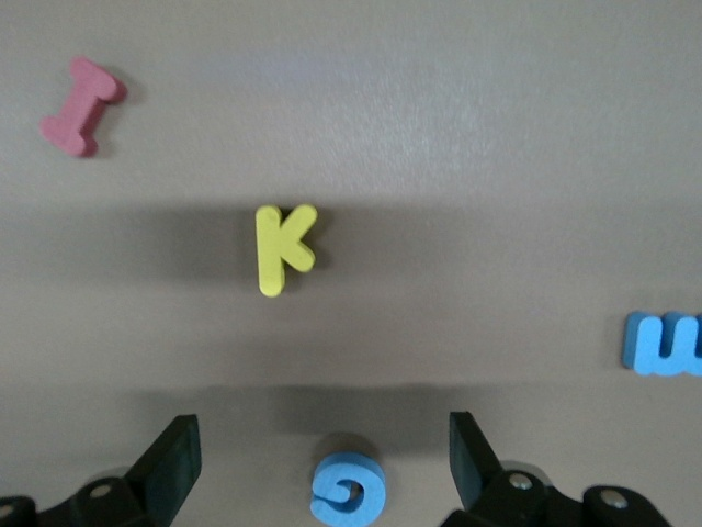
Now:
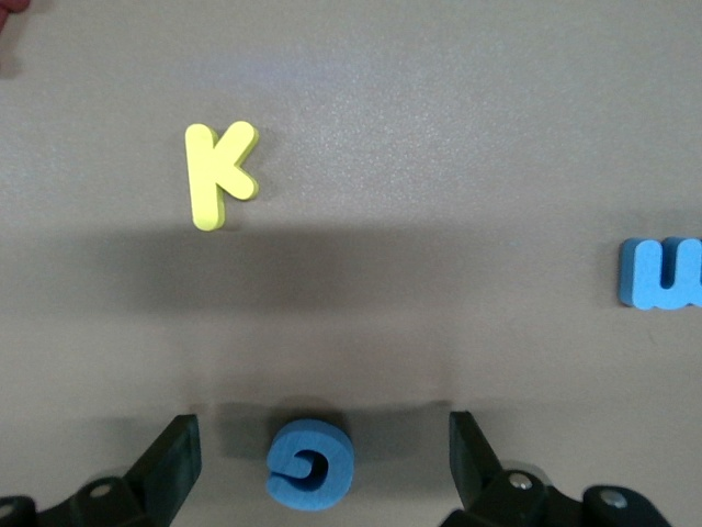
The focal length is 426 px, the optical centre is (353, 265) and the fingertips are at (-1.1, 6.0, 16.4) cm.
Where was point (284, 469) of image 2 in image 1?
[327, 494]
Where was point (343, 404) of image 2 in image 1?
[378, 440]
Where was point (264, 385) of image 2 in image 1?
[309, 419]
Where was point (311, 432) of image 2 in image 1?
[351, 465]
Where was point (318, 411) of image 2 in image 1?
[357, 446]
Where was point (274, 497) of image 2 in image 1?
[316, 517]
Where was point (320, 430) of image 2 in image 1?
[359, 463]
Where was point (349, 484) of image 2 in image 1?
[381, 508]
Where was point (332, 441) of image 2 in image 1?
[369, 473]
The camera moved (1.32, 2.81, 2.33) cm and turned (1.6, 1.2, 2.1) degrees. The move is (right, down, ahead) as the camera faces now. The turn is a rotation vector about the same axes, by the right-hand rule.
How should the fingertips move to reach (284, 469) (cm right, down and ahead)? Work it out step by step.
Same point in image 1: (327, 494)
Lens distortion: small
Corrected for the turn = (327, 494) rotated by (-1.6, -1.2, -2.1) degrees = (326, 511)
Parallax in x = 326 − 284 = 42 px
Pixels from centre = 326 − 353 = -27 px
Depth = (focal length × move right − pixels from centre × move ahead) ÷ parallax = (426 × 1.32 − (-27) × 2.33) ÷ 42 = (562.32 − (-62.91)) ÷ 42 = 625.23 ÷ 42 = 14.9 cm
Right of the camera = (x − centre x) × depth ÷ focal length = (284 − 353) × 14.9 ÷ 426 = -2.4 cm
Down from the camera = (y − centre y) × depth ÷ focal length = (469 − 265) × 14.9 ÷ 426 = 7.1 cm
Offset = (right, down, depth) − fingertips = (-2.4, 7.1, 14.9) − (-1.1, 6.0, 16.4) = (-1.3, 1.1, -1.5) cm
Between the fingers? maybe
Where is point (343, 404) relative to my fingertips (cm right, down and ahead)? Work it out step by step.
Same point in image 1: (378, 440)
Lens distortion: small
Corrected for the turn = (378, 440) rotated by (-1.6, -1.2, -2.1) degrees = (376, 453)
Parallax in y = 453 − 404 = 49 px
Pixels from centre = 453 − 265 = 188 px
Depth = (focal length × move down − pixels from centre × move ahead) ÷ parallax = (426 × 2.81 − 188 × 2.33) ÷ 49 = (1197.06 − 438.04) ÷ 49 = 759.02 ÷ 49 = 15.5 cm
Right of the camera = (x − centre x) × depth ÷ focal length = (343 − 353) × 15.5 ÷ 426 = -0.4 cm
Down from the camera = (y − centre y) × depth ÷ focal length = (404 − 265) × 15.5 ÷ 426 = 5.1 cm
Offset = (right, down, depth) − fingertips = (-0.4, 5.1, 15.5) − (-1.1, 6.0, 16.4) = (0.7, -0.9, -0.9) cm
Between the fingers? yes
